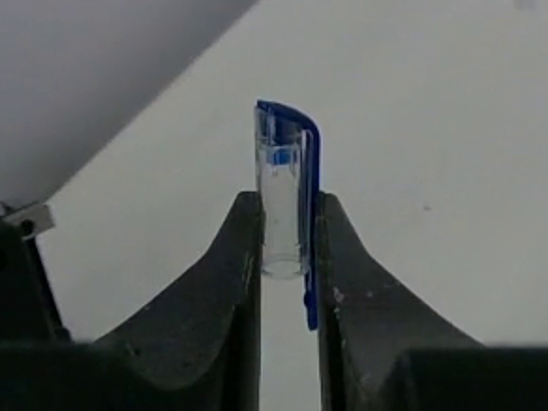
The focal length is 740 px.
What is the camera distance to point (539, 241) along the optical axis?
46.7 centimetres

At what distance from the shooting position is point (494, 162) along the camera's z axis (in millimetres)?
510

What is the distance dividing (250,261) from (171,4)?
678mm

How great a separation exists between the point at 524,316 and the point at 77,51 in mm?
491

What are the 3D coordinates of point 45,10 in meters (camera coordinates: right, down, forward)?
(-0.215, -0.184, 0.679)

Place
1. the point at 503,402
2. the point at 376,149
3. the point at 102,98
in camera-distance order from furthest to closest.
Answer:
1. the point at 102,98
2. the point at 376,149
3. the point at 503,402

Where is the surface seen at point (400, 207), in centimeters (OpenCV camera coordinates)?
(9.1, 0.1, 52.9)

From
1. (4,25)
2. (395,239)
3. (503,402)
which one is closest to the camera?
(503,402)

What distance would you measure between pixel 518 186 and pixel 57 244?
0.416 m

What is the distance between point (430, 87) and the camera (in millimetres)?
568

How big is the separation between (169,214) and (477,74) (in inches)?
11.05

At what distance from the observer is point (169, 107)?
710 mm

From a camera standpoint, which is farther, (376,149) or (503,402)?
(376,149)

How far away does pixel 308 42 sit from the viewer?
26.08 inches

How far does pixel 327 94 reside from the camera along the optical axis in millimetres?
619

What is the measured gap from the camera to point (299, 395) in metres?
0.497

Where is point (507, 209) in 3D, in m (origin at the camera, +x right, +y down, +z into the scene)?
(0.156, 0.002, 0.487)

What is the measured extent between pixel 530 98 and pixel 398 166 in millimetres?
107

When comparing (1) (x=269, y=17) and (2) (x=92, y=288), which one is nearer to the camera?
(2) (x=92, y=288)

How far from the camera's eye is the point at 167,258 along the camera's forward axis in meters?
0.613

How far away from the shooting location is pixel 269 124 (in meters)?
0.140

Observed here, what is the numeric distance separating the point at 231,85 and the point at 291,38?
0.235ft
